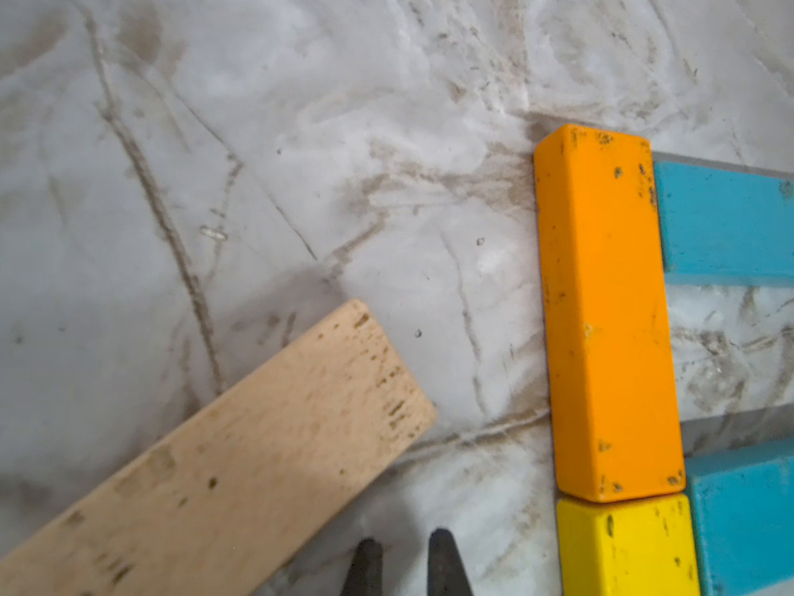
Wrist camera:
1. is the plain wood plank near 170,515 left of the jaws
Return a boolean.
True
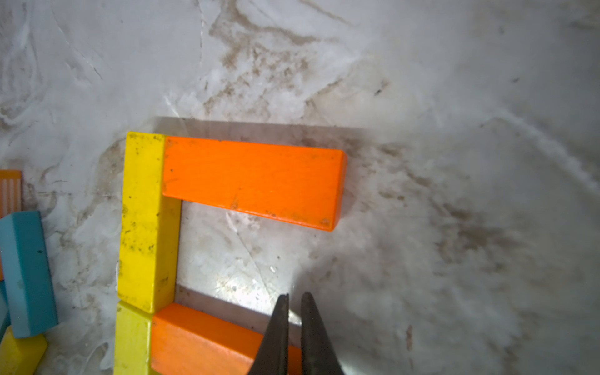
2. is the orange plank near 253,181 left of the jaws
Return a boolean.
True
